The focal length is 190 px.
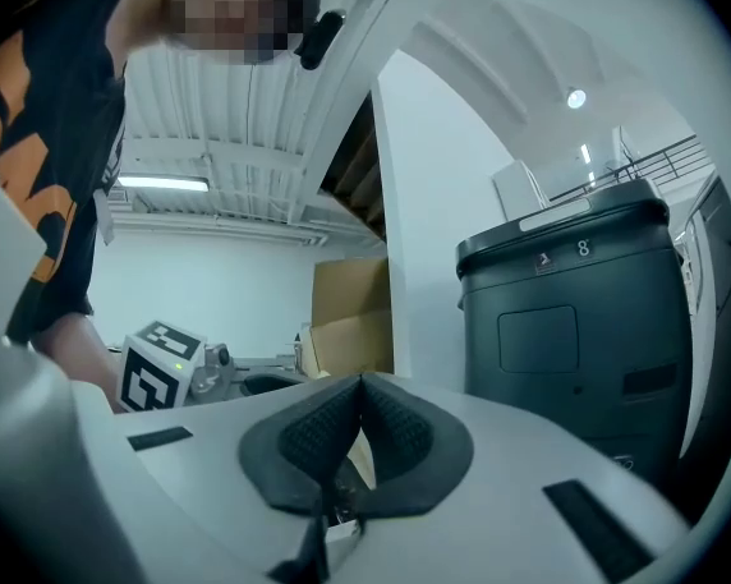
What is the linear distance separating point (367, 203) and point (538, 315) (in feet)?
7.495

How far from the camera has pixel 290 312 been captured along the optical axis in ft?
10.343

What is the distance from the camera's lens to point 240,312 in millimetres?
2825

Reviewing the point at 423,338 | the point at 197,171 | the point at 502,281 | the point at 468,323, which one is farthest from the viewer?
the point at 197,171

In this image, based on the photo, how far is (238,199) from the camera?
2.372 meters

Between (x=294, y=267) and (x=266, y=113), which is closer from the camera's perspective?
(x=266, y=113)

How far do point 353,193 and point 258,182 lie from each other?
50.01 inches

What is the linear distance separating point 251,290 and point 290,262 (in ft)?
2.752

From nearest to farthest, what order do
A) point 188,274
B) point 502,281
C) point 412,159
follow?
point 502,281
point 412,159
point 188,274

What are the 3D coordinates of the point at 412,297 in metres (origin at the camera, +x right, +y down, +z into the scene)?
(0.157, 0.018, 0.639)

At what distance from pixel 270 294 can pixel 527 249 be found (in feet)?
11.038

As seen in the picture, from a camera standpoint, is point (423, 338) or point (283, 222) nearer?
point (423, 338)

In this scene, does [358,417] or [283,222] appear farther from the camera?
[283,222]

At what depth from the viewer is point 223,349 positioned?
0.161m

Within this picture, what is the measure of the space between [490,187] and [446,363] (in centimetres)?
129.2

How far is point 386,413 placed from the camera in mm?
90

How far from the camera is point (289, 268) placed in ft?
10.684

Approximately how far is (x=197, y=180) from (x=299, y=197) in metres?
1.222

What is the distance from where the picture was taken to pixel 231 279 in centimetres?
283.6

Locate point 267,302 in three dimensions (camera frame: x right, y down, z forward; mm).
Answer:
(-1635, 188, 3030)

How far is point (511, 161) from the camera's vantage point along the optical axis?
1740 millimetres

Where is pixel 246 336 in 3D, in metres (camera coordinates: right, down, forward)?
(-1.919, 0.746, 2.800)

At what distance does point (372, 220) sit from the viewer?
2365 mm
